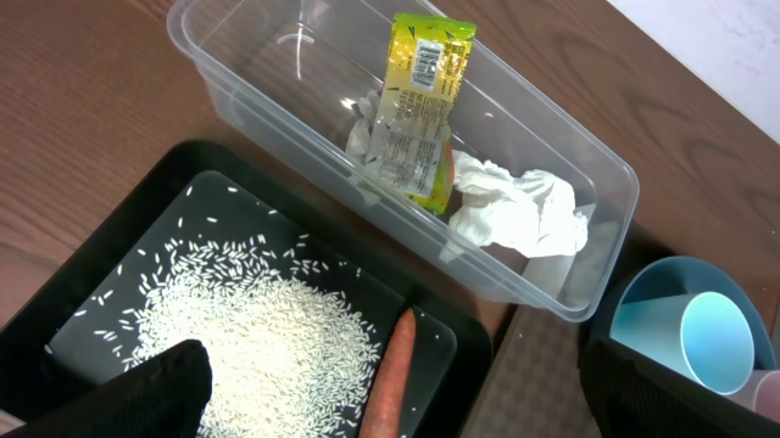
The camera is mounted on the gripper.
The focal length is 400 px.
**Within the frame, could more equal-width items be lined up side by side to the right of the light blue cup than to its left? Answer in JSON.**
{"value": "no"}

**In a mirrored copy of this image, which would be further right, the light blue cup or the white tissue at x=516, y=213? Answer in JSON.**
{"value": "the white tissue"}

**I want a half-size crop that excludes the white tissue. Which half do I discard, left or right? Answer in JSON.**
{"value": "right"}

